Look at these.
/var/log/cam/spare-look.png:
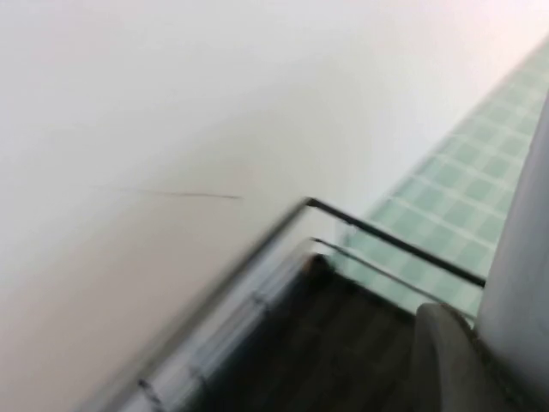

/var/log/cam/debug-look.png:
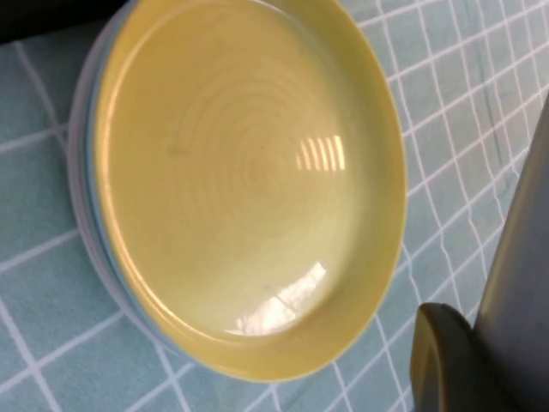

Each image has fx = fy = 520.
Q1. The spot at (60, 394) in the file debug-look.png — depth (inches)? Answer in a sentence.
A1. The camera is separated from the spot at (60, 394) in the file debug-look.png by 8.1 inches.

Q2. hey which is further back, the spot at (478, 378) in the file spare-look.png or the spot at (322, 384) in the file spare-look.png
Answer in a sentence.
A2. Depth comparison of the spot at (478, 378) in the file spare-look.png and the spot at (322, 384) in the file spare-look.png: the farther is the spot at (322, 384) in the file spare-look.png.

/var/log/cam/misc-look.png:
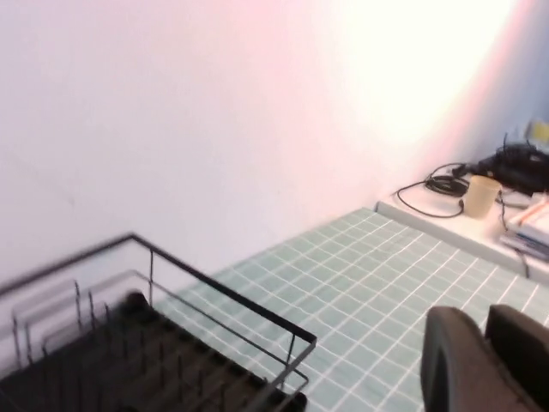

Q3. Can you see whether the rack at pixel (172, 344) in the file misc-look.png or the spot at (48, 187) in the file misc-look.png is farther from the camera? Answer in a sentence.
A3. In terms of distance to the camera, between the rack at pixel (172, 344) in the file misc-look.png and the spot at (48, 187) in the file misc-look.png the larger belongs to the rack at pixel (172, 344) in the file misc-look.png.

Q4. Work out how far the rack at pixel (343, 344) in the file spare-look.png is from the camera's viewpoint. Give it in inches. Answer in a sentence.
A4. The camera sees the rack at pixel (343, 344) in the file spare-look.png at a depth of 20.8 inches.

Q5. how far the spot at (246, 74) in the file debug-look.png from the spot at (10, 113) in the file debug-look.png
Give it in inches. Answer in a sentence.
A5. The vector from the spot at (246, 74) in the file debug-look.png to the spot at (10, 113) in the file debug-look.png has a length of 4.5 inches.

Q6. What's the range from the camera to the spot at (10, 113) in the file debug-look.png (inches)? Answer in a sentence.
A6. From the lens, the spot at (10, 113) in the file debug-look.png is about 7.9 inches away.

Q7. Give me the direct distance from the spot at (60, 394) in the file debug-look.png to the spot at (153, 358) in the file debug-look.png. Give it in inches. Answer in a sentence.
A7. distance from the spot at (60, 394) in the file debug-look.png to the spot at (153, 358) in the file debug-look.png is roughly 1.6 inches

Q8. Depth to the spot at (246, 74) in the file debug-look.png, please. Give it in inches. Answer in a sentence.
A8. The spot at (246, 74) in the file debug-look.png is at a depth of 10.5 inches.

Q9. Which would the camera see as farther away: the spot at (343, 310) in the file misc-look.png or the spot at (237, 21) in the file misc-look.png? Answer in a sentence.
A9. As for the spot at (343, 310) in the file misc-look.png and the spot at (237, 21) in the file misc-look.png, the farther away is the spot at (343, 310) in the file misc-look.png.

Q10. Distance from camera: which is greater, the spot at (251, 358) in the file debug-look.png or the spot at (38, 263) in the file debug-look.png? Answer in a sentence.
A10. Of the spot at (251, 358) in the file debug-look.png and the spot at (38, 263) in the file debug-look.png, the one sitting further away is the spot at (251, 358) in the file debug-look.png.

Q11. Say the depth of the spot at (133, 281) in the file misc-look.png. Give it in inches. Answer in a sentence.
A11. The range from the camera to the spot at (133, 281) in the file misc-look.png is 28.9 inches.

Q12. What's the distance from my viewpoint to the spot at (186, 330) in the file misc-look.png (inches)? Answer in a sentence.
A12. From the lens, the spot at (186, 330) in the file misc-look.png is about 27.2 inches away.

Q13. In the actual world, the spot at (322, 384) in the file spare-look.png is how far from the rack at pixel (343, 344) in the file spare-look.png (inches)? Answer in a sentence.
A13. Measured point to point, the spot at (322, 384) in the file spare-look.png and the rack at pixel (343, 344) in the file spare-look.png are 1.9 inches apart.

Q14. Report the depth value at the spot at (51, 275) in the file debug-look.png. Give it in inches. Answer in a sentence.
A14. From the lens, the spot at (51, 275) in the file debug-look.png is about 8.2 inches away.

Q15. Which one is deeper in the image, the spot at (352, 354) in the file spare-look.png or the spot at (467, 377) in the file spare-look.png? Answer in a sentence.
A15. Of the spot at (467, 377) in the file spare-look.png and the spot at (352, 354) in the file spare-look.png, the one farther from the camera is the spot at (352, 354) in the file spare-look.png.

